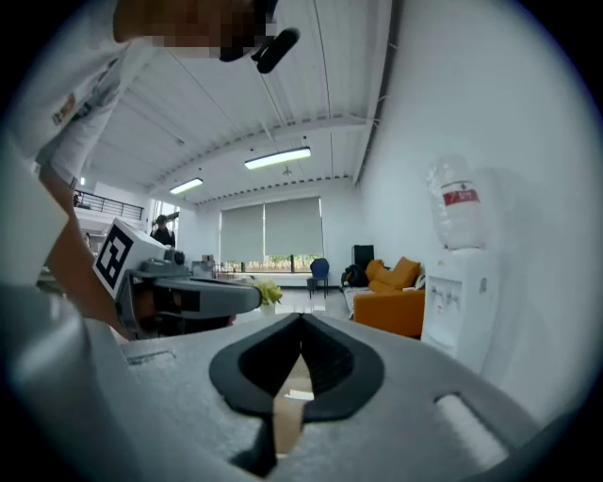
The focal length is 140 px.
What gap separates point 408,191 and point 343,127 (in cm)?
148.1

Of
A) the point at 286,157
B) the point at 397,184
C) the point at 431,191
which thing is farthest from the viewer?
the point at 286,157

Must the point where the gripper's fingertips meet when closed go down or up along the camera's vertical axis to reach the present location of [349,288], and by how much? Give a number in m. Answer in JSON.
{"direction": "down", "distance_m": 0.702}

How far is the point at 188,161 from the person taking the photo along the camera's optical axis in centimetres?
237.3

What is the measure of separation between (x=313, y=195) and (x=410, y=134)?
3.201 meters

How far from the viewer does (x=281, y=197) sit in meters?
4.279

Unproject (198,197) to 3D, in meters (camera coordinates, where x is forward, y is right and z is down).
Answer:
(4.114, -3.575, -1.472)

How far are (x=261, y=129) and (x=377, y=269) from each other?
3.052 metres

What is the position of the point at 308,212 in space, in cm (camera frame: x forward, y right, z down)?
(414.2, 16.9, -82.5)

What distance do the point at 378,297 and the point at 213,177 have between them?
4240 millimetres

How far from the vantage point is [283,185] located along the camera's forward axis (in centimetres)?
417.8

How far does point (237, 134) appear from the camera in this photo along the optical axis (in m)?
2.021

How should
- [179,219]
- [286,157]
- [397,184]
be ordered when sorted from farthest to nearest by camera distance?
1. [179,219]
2. [286,157]
3. [397,184]

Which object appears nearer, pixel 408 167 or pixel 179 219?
pixel 408 167

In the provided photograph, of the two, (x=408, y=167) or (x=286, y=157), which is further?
(x=286, y=157)

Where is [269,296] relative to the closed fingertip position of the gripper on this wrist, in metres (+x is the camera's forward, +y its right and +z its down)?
(0.459, -0.131, 0.182)

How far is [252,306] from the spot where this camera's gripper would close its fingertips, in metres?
0.053

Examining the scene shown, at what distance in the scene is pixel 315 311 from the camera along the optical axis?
7.611 ft

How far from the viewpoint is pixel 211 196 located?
426.1 cm

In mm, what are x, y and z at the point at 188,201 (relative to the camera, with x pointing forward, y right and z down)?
(4200, -4079, -1371)

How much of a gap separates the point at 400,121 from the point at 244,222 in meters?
4.570

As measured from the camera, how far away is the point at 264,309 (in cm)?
55.1

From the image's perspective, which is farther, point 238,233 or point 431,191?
point 238,233

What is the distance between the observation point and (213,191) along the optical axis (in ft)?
13.018

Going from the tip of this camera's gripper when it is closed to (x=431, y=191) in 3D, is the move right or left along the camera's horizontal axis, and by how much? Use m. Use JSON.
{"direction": "right", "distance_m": 0.718}

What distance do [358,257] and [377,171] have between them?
1738 mm

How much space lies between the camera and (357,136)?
2.264 meters
